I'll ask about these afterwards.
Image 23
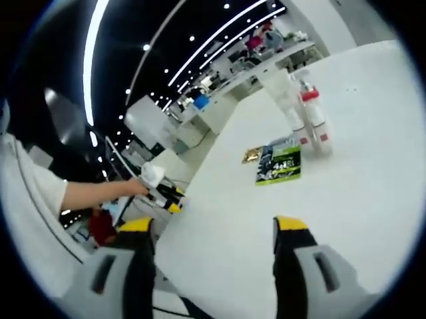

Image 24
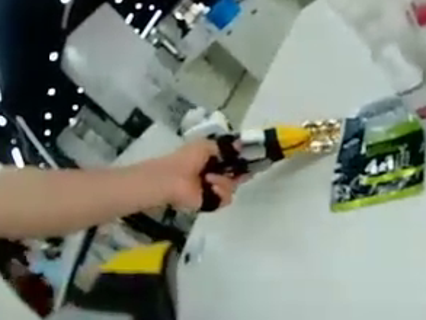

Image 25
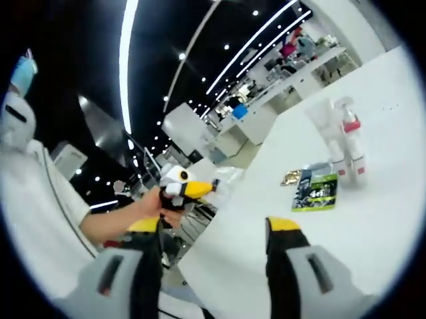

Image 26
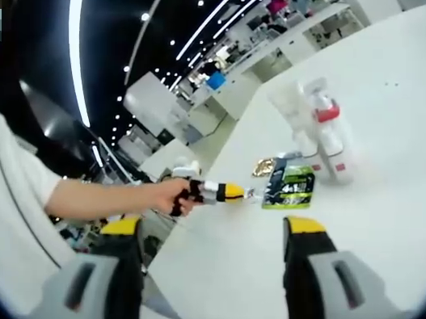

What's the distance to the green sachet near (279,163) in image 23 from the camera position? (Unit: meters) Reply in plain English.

0.32 metres or so.

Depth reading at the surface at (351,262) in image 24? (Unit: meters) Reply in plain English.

Estimated at 0.26 metres.

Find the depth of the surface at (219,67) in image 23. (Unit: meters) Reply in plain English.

4.46 metres from the camera.

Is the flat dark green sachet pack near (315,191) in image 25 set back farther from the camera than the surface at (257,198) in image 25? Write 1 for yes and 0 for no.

0

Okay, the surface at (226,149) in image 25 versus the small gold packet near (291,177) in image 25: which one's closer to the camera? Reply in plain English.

Should be the small gold packet near (291,177) in image 25.

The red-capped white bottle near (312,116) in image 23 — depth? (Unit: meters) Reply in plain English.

The depth is 0.19 metres.

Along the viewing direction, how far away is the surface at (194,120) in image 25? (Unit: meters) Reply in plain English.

It's about 4.43 metres away.

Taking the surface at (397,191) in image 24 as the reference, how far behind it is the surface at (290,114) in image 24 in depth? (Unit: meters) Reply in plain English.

My estimate is 0.30 metres.

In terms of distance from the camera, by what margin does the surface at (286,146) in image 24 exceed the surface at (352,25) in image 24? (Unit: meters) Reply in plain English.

Around 0.19 metres deeper.

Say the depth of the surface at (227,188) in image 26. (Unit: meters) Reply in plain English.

0.40 metres from the camera.

